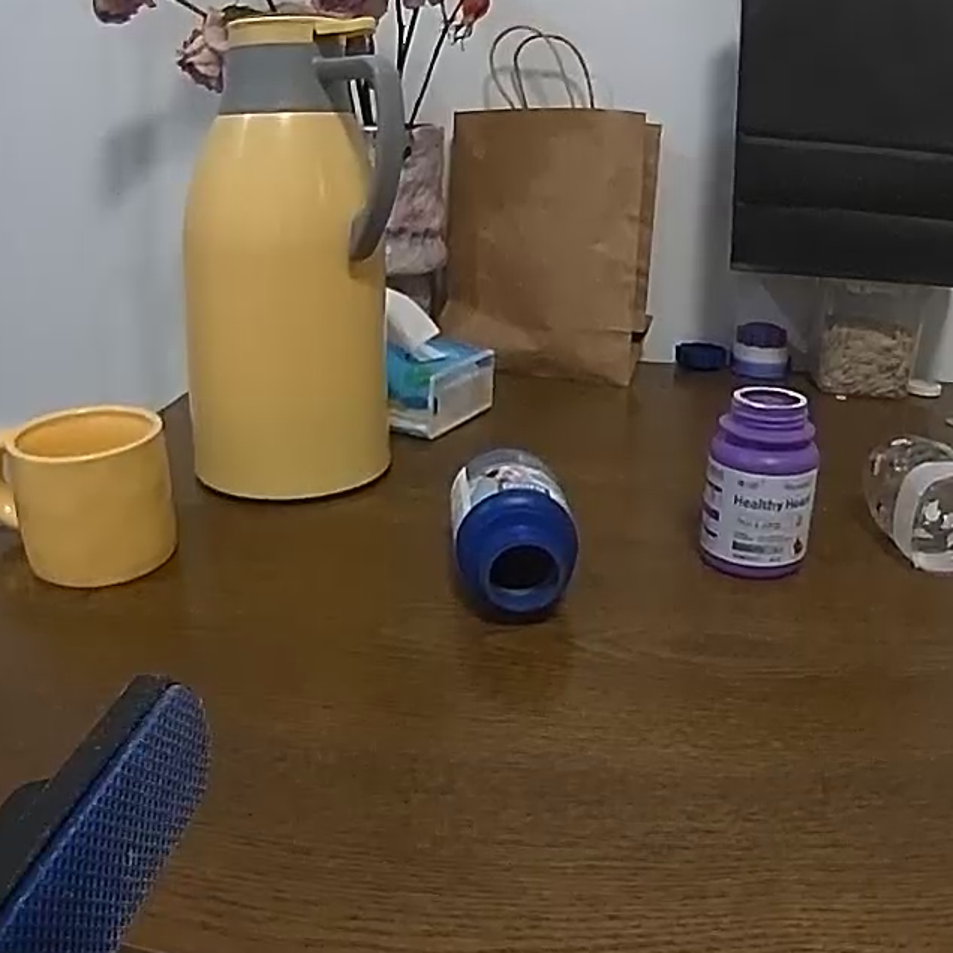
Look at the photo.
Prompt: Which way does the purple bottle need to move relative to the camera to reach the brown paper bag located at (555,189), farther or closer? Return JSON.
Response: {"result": "farther"}

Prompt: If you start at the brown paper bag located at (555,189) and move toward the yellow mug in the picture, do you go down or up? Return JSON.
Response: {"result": "down"}

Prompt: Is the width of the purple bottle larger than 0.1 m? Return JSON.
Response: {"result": false}

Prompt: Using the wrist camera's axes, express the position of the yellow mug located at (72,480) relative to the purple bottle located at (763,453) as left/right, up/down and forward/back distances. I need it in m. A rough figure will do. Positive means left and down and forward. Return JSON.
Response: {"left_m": 0.36, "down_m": 0.01, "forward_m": -0.08}

